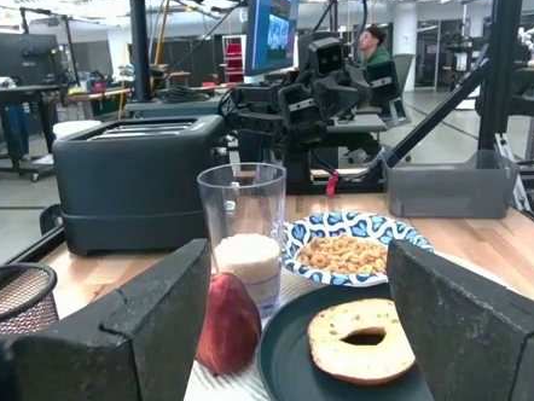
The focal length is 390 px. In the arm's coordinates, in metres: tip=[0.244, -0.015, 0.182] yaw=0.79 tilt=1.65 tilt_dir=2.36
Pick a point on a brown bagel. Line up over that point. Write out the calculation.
Brown bagel: at (366, 365)
Going straight down, the gripper lands: below the picture
Error right in the picture ≈ 0.062 m
Error up in the picture ≈ 0.149 m
Picture right, in the arm's axes = (cos(yaw), sin(yaw)) = (cos(0.79), sin(0.79)) = (0.704, 0.710)
Picture up, in the arm's axes = (-sin(yaw), cos(yaw)) = (-0.710, 0.704)
Move = error right * picture right + error up * picture up = 0.062 * (0.704, 0.710) + 0.149 * (-0.710, 0.704) = (-0.062, 0.149) m
Goal = tip + move = (0.244, -0.015) + (-0.062, 0.149) = (0.182, 0.134) m
Length of the move = sqrt((-0.062)^2 + 0.149^2) = 0.161 m
Lined up before moving (within 0.02 m)? 0.161 >= 0.02, so no
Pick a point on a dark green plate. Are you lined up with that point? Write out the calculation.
Dark green plate: at (297, 382)
Going straight down, the gripper lands: below the picture
Error right in the picture ≈ 0.009 m
Error up in the picture ≈ 0.147 m
Picture right, in the arm's axes = (cos(yaw), sin(yaw)) = (cos(0.79), sin(0.79)) = (0.704, 0.710)
Picture up, in the arm's axes = (-sin(yaw), cos(yaw)) = (-0.710, 0.704)
Move = error right * picture right + error up * picture up = 0.009 * (0.704, 0.710) + 0.147 * (-0.710, 0.704) = (-0.098, 0.110) m
Goal = tip + move = (0.244, -0.015) + (-0.098, 0.110) = (0.146, 0.095) m
Length of the move = sqrt((-0.098)^2 + 0.110^2) = 0.147 m
Lined up (within 0.02 m)? 0.147 >= 0.02, so no
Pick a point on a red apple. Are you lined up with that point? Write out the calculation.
Red apple: at (230, 335)
Going straight down, the gripper lands: below the picture
Error right in the picture ≈ -0.044 m
Error up in the picture ≈ 0.173 m
Picture right, in the arm's axes = (cos(yaw), sin(yaw)) = (cos(0.79), sin(0.79)) = (0.704, 0.710)
Picture up, in the arm's axes = (-sin(yaw), cos(yaw)) = (-0.710, 0.704)
Move = error right * picture right + error up * picture up = -0.044 * (0.704, 0.710) + 0.173 * (-0.710, 0.704) = (-0.154, 0.091) m
Goal = tip + move = (0.244, -0.015) + (-0.154, 0.091) = (0.090, 0.076) m
Length of the move = sqrt((-0.154)^2 + 0.091^2) = 0.179 m
Lined up (within 0.02 m)? 0.179 >= 0.02, so no
